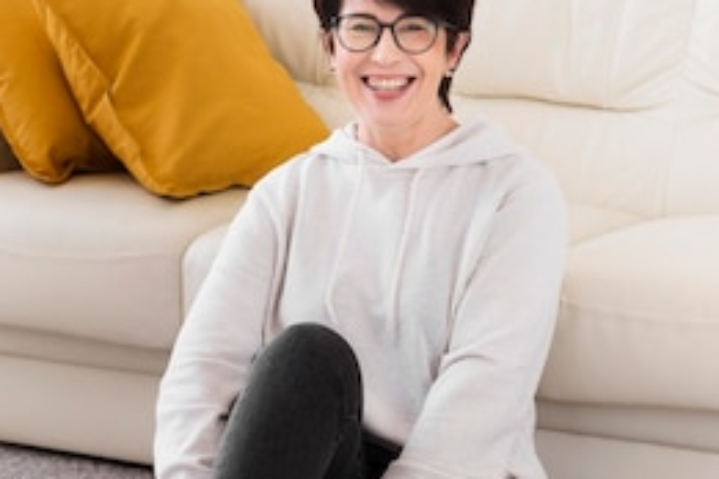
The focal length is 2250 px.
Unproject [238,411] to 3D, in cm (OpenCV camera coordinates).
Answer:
(-13, 18, 239)

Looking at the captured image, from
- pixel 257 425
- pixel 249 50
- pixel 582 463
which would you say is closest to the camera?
pixel 257 425

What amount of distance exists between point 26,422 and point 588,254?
959 millimetres

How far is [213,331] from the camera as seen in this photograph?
2.65 metres

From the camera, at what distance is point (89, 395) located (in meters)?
3.36

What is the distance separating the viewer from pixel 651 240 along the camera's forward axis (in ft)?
10.2

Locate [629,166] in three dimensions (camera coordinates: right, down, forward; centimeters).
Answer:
(41, -11, 351)

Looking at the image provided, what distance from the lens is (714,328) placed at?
2825 millimetres

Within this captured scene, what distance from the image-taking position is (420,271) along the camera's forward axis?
2.62 m

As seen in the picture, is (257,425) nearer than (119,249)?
Yes

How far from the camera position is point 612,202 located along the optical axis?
3506 millimetres

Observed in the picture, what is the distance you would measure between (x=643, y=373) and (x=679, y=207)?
2.11ft

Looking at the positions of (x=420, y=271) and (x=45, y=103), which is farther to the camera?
(x=45, y=103)

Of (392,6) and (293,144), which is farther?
(293,144)

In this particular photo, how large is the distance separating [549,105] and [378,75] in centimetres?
105

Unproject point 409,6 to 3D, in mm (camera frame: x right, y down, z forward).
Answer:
(55, -262, 2555)

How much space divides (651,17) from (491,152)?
0.97m

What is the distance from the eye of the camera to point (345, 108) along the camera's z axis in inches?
146

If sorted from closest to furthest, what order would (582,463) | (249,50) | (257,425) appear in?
(257,425) < (582,463) < (249,50)

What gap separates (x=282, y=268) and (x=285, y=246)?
0.03 meters

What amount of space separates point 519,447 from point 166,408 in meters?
0.41

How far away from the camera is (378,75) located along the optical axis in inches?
103

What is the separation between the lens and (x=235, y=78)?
347 cm
